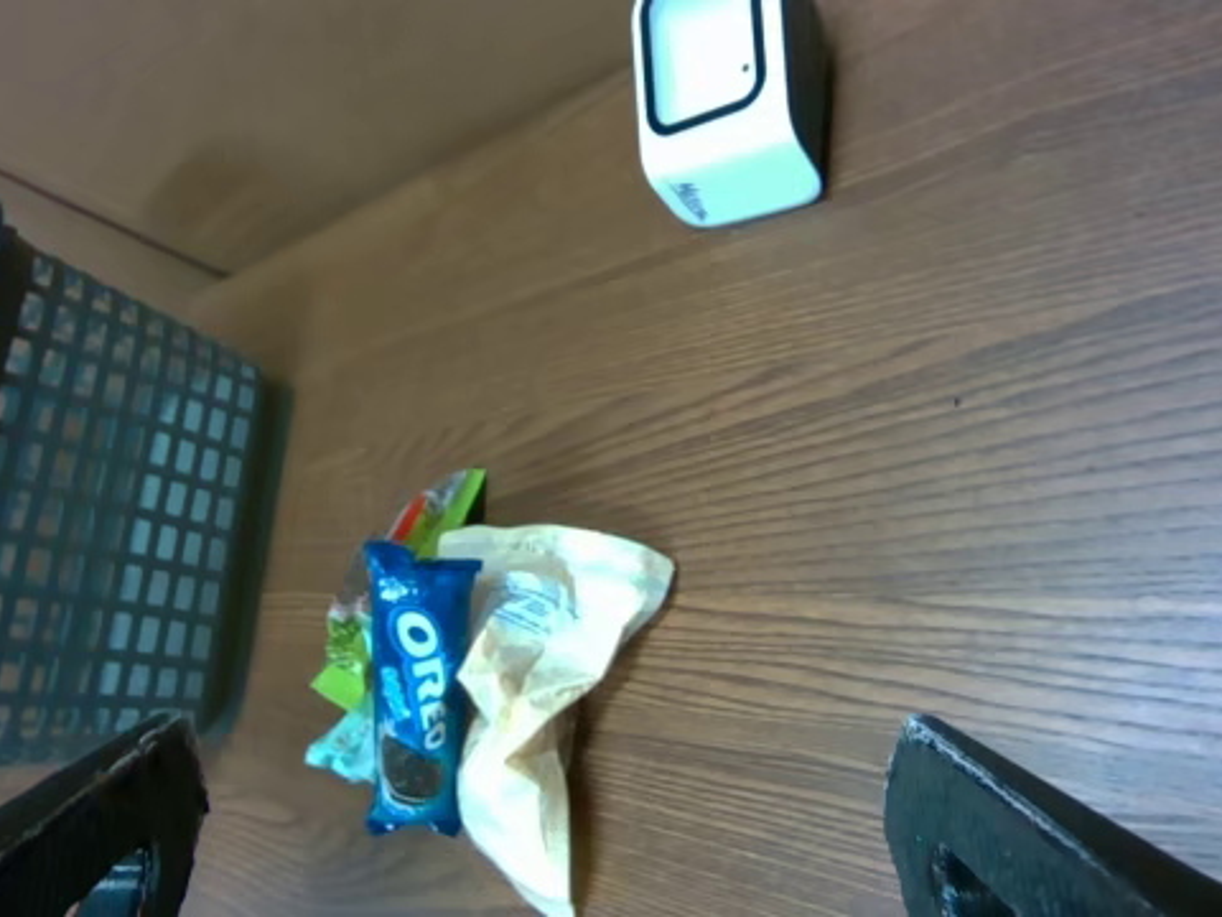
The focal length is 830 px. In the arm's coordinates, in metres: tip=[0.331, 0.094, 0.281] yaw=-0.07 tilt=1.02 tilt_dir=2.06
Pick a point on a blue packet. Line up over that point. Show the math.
Blue packet: at (421, 587)
Spot straight below the gripper: (1064, 773)
Gap right in the picture ≈ -0.251 m
Gap up in the picture ≈ 0.088 m
Picture right, in the arm's axes = (cos(yaw), sin(yaw)) = (cos(-0.07), sin(-0.07)) = (0.998, -0.070)
Picture up, in the arm's axes = (-sin(yaw), cos(yaw)) = (0.070, 0.998)
Move = gap right × picture right + gap up × picture up = -0.251 × (0.998, -0.070) + 0.088 × (0.070, 0.998) = (-0.244, 0.105) m
Goal = tip + move = (0.331, 0.094) + (-0.244, 0.105) = (0.087, 0.199) m
Length of the move = √((-0.244)² + 0.105²) = 0.266 m
Lined up already (within 0.02 m)? 0.266 ≥ 0.02, so no
